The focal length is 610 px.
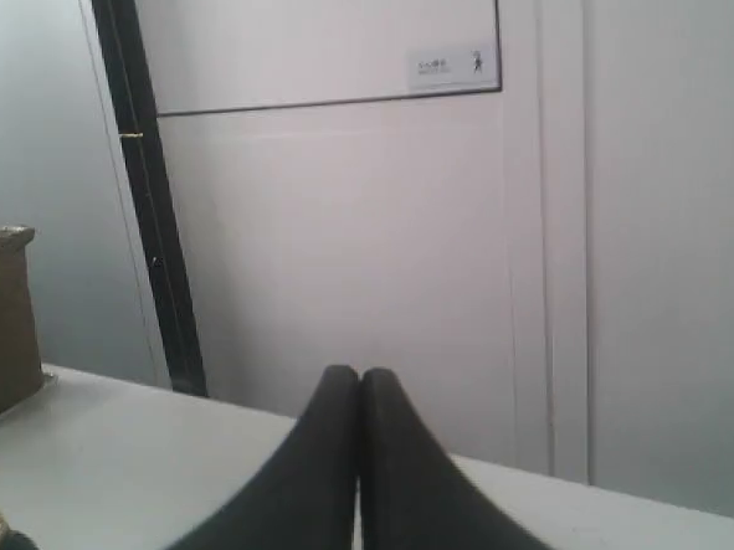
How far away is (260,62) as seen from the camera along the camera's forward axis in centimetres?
116.5

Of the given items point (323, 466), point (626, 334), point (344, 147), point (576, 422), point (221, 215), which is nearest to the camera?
point (323, 466)

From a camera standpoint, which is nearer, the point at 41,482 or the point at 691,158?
the point at 41,482

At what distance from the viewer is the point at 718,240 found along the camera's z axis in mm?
876

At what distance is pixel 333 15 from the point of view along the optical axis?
1.062 meters

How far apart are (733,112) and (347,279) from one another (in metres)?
0.696

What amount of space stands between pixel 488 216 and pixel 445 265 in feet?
0.403

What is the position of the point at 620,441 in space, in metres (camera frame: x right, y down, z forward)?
(0.416, 0.273, 1.030)

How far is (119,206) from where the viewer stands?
1308mm

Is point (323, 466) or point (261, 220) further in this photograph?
point (261, 220)

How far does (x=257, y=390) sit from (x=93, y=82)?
75.2 centimetres

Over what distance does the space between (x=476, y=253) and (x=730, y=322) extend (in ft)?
1.267

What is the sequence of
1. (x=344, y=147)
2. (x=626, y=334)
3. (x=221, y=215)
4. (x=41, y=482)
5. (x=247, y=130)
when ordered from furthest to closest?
(x=221, y=215), (x=247, y=130), (x=344, y=147), (x=626, y=334), (x=41, y=482)

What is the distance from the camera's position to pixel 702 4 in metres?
0.810

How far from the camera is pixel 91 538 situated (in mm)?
596

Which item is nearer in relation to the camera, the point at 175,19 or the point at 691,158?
the point at 691,158

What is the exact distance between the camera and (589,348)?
3.323ft

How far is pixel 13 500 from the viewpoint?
66.0 centimetres

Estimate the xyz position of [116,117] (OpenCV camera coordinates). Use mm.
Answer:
(-520, -327, 1259)

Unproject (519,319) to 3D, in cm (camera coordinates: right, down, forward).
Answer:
(26.1, 7.6, 105.7)

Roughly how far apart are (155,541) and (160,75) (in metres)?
1.014

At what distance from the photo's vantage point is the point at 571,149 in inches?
36.96

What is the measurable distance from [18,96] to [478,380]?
117.8cm
